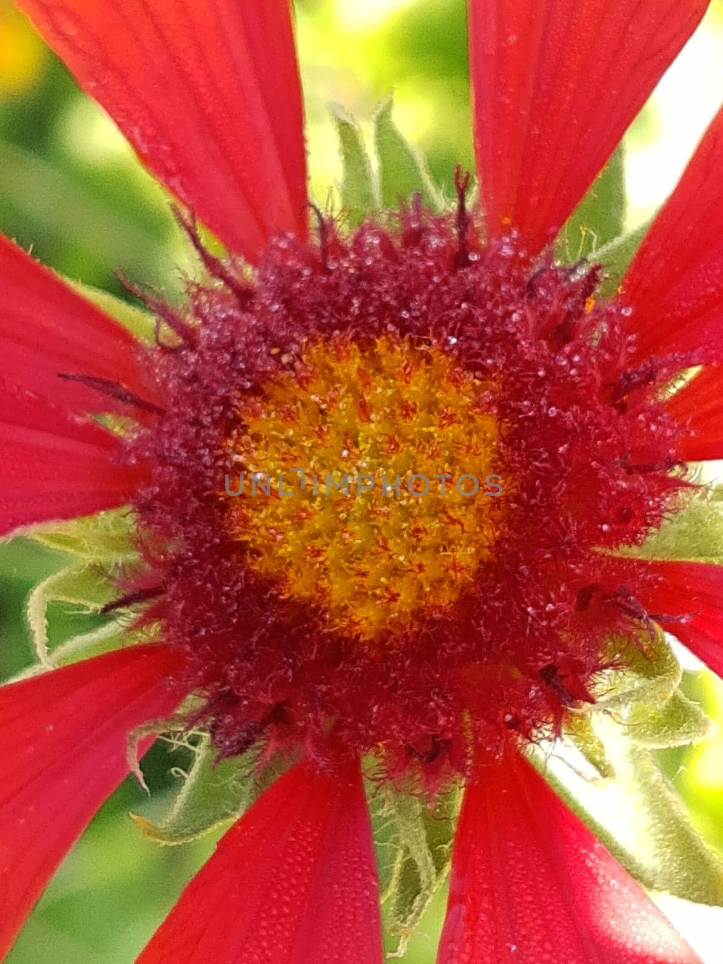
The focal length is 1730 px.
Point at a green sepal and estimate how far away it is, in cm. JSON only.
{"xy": [411, 857], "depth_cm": 8.2}
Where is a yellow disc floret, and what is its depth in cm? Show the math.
Location: (367, 481)
Opposite edges: (361, 637), (376, 340)
Apparent size = √((376 - 361)² + (637 - 340)²) = 297 px
Actual size ≈ 1.4 cm
Distance from the camera = focal length · actual size / apparent size = 1730 · 1.4 / 297 = 8.2 cm
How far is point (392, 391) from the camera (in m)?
0.081
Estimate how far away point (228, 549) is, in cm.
8.3
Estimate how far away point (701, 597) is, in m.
0.082
